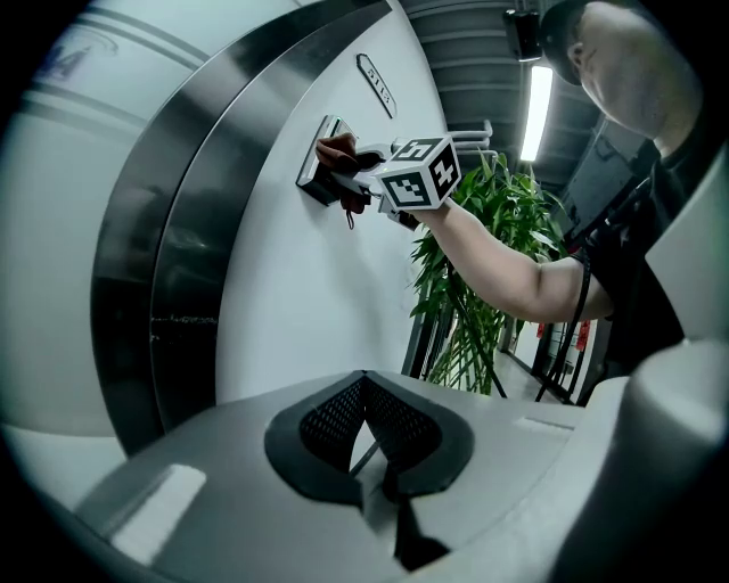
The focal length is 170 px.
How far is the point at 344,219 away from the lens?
1.262 ft

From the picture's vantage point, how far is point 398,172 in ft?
0.552

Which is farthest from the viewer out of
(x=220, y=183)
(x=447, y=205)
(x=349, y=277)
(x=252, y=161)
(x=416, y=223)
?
(x=349, y=277)

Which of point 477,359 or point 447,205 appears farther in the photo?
point 477,359

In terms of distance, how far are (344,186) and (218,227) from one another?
0.206 m

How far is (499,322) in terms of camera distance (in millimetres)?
578

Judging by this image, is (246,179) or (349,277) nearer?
(246,179)

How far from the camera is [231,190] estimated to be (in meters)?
0.163

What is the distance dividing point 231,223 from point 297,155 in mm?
184

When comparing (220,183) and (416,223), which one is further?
(416,223)

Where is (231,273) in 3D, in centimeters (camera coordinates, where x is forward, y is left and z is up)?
(20.6, 18.7, 2.2)

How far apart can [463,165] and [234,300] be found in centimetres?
280.4

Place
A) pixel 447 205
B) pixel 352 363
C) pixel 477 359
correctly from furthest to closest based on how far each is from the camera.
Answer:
pixel 477 359
pixel 352 363
pixel 447 205

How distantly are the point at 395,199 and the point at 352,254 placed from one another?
23.3 centimetres

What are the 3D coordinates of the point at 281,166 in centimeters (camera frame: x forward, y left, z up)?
(23.4, 13.8, 20.5)

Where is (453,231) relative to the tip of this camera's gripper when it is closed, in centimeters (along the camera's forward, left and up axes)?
(12.8, -12.8, 14.2)

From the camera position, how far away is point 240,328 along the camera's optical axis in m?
0.225

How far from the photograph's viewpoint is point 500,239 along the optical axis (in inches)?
21.54

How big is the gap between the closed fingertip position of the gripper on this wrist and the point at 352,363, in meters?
0.448

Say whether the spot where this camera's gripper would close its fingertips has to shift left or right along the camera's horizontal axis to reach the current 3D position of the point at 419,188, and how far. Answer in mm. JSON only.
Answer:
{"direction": "right", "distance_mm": 55}

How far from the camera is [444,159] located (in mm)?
157

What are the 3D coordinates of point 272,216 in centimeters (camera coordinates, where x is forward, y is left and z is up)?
(24.4, 14.7, 11.7)

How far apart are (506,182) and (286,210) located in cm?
82.5

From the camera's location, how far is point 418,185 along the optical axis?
0.172m

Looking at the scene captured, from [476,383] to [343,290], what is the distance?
2.331ft

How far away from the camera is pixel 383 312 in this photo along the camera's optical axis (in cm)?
64.0

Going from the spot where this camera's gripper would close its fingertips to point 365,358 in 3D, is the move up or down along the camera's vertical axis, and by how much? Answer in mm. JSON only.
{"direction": "down", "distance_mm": 188}
